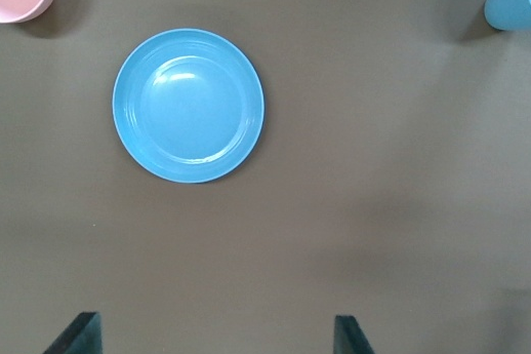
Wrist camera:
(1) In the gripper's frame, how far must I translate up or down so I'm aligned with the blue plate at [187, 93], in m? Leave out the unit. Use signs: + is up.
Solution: 0.132
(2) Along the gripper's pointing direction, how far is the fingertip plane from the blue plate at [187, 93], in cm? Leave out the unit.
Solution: 38.9
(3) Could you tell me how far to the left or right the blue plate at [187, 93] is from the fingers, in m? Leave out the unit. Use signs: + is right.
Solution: -0.067
